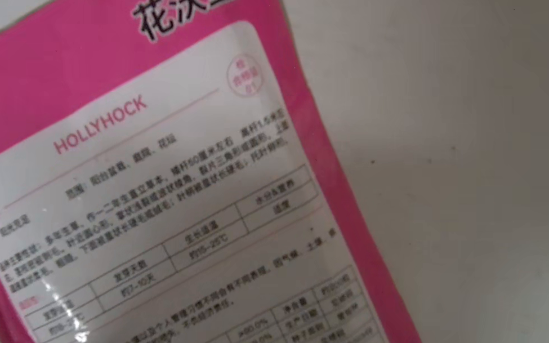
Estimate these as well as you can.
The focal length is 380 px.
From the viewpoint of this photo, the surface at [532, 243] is 5.0 inches away.
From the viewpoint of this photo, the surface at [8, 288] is 3.8 inches away.
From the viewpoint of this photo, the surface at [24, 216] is 3.8 inches away.
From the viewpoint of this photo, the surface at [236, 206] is 4.2 inches away.
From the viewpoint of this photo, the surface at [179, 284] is 4.1 inches away.
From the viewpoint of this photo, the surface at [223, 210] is 4.2 inches away.
